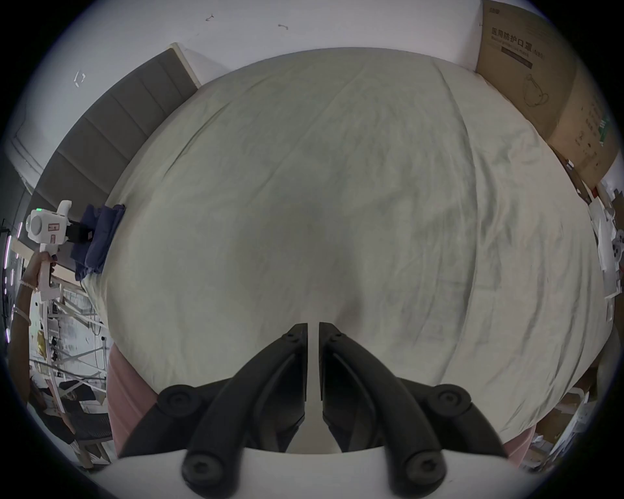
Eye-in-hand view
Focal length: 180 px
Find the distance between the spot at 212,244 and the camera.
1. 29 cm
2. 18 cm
2
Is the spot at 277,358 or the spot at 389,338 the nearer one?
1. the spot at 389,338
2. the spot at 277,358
2
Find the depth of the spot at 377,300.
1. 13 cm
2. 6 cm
1
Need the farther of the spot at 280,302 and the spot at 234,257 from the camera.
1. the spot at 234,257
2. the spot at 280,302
1
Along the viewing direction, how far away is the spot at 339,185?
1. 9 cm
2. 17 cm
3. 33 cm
2
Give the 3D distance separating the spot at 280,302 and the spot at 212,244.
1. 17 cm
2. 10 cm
2
